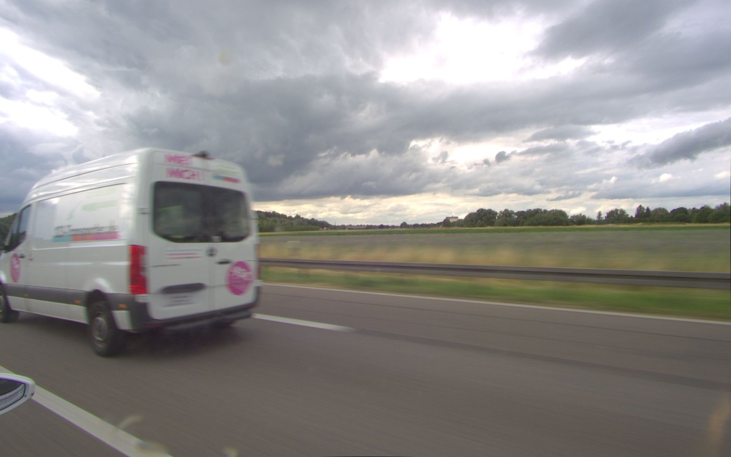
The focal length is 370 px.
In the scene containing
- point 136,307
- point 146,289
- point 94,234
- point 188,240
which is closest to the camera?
point 188,240

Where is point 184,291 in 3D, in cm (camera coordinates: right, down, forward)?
(-192, 58, 397)

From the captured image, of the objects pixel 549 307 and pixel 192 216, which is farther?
pixel 549 307

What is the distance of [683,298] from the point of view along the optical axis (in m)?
8.76

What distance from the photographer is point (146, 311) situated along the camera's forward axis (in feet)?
13.9

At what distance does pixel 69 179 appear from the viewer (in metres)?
5.73

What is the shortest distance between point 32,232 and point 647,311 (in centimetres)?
1108

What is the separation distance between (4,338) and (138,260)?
337 cm

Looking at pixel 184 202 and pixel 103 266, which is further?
pixel 103 266

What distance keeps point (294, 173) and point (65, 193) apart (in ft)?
11.8

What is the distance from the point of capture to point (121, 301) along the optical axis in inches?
176

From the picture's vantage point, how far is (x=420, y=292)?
32.3ft

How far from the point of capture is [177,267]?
3982 millimetres

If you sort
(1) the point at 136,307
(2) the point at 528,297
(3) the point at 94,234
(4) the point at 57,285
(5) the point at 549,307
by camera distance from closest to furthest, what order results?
(1) the point at 136,307 < (3) the point at 94,234 < (4) the point at 57,285 < (5) the point at 549,307 < (2) the point at 528,297

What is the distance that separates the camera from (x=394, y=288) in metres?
10.3

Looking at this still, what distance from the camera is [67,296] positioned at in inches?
206

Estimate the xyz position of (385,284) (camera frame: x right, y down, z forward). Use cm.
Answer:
(58, 138, 1099)

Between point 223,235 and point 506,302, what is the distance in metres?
6.15

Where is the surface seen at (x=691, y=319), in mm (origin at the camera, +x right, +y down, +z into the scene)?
(5828, 1448, 6693)

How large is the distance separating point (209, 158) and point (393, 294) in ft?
21.3

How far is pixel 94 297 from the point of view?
193 inches

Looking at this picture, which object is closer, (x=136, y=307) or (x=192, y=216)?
(x=192, y=216)

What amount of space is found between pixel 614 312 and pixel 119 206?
868 cm
